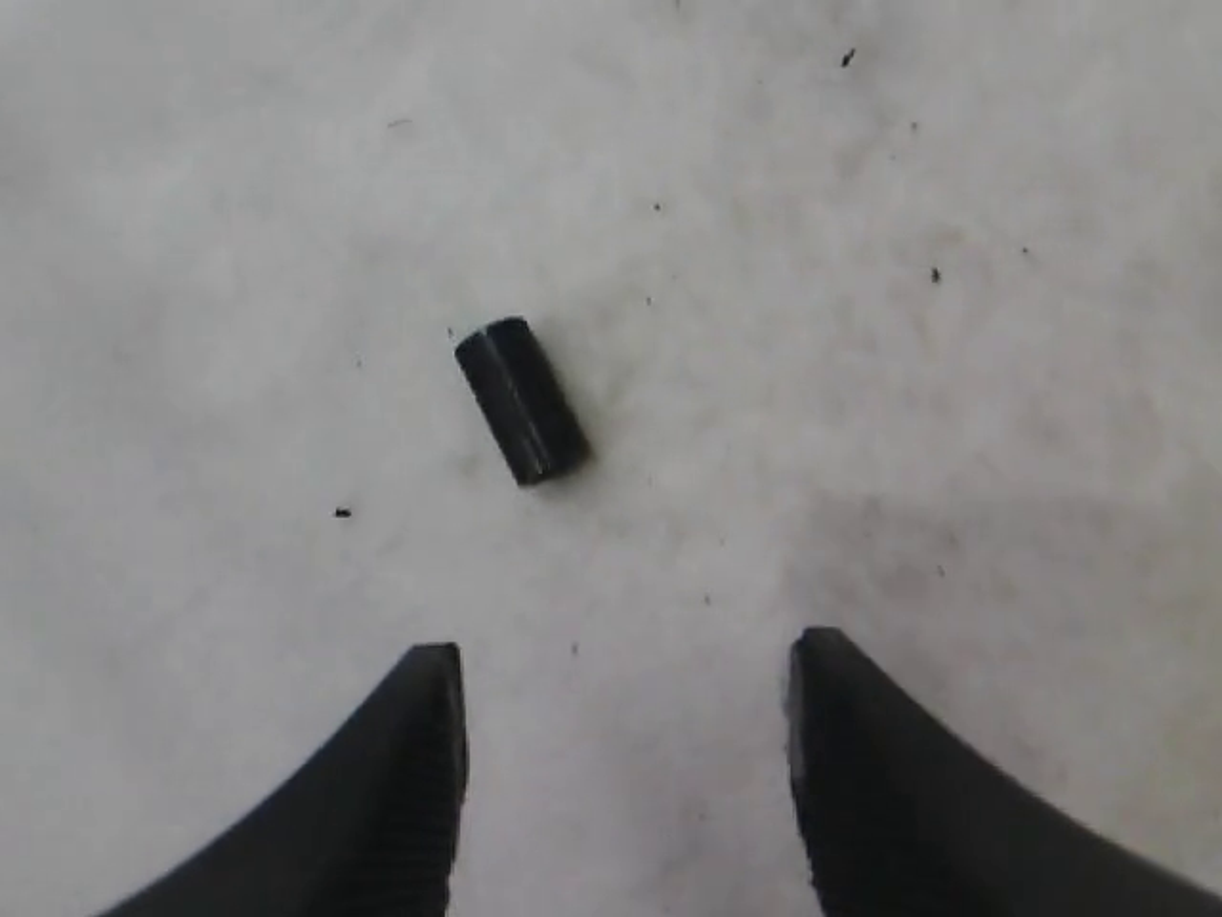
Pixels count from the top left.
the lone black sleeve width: 1.9 centimeters
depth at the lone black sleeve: 21.9 centimeters
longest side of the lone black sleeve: 4.0 centimeters
